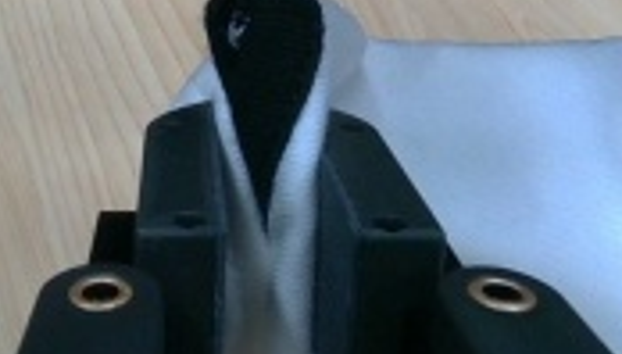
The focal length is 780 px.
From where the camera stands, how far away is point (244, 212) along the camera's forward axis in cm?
9.4

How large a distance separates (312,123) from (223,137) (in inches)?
0.45

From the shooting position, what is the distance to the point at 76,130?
28.8 cm

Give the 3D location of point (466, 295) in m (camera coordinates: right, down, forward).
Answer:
(0.013, 0.010, 0.074)

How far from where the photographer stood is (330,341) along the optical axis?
0.084 meters

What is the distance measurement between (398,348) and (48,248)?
0.199m

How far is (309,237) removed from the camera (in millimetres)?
93

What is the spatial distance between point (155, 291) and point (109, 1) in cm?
29.9

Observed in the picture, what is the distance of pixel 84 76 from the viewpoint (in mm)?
308

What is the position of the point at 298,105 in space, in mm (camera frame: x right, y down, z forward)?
(-2, -9, 97)

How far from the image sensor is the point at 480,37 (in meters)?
0.360

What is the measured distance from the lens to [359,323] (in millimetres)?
78

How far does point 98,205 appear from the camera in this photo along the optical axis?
0.268 meters

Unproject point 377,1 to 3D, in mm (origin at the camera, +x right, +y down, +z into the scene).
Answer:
(30, -82, 368)

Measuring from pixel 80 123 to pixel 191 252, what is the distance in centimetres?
23.4

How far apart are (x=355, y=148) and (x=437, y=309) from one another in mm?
25

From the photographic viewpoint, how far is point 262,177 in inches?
3.71

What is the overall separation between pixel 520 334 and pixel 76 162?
23.5 centimetres
